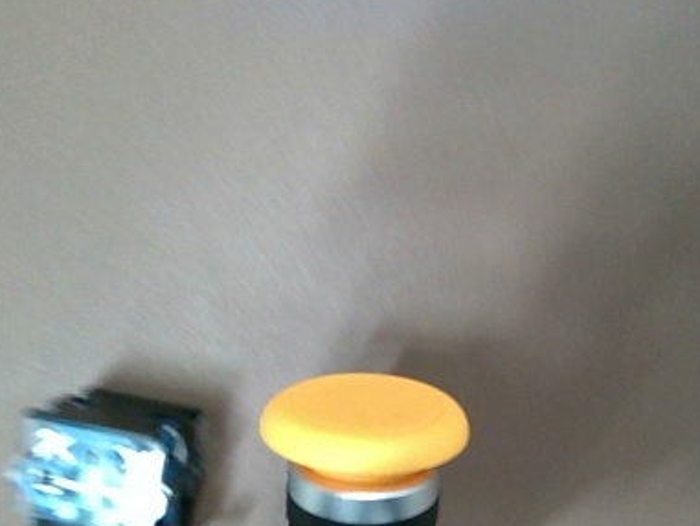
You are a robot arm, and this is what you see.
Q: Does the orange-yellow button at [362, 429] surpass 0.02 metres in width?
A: Yes.
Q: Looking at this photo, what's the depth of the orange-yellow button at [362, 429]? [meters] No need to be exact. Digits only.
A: 0.12
